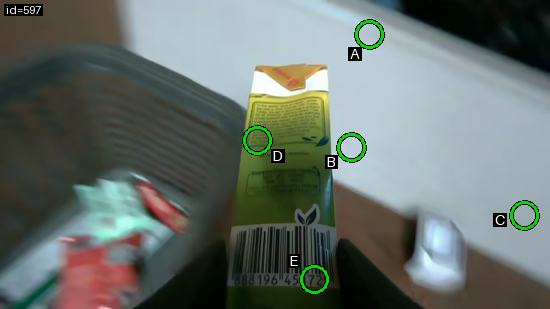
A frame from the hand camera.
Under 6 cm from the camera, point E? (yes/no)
No
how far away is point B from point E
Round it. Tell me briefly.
55 cm or so.
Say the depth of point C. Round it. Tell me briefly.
55 cm from the camera.
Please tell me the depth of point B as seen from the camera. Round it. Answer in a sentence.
It's 60 cm away.
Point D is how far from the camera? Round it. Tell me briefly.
Looks like 10 cm.
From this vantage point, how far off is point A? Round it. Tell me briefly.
Estimated at 44 cm.
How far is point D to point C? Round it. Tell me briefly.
Somewhere around 69 cm.
